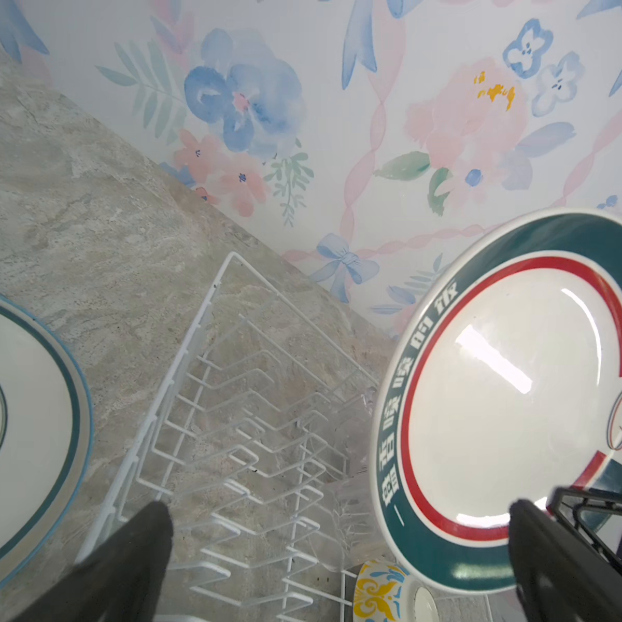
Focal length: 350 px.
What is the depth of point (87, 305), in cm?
32.6
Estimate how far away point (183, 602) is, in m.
0.28
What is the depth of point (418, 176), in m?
0.57
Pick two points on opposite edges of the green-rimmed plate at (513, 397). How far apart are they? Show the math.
Actual size ≈ 19.7 cm
Opposite edges: (429, 585), (615, 219)
Size in pixels = √((615 − 429)² + (585 − 219)²) = 411 px
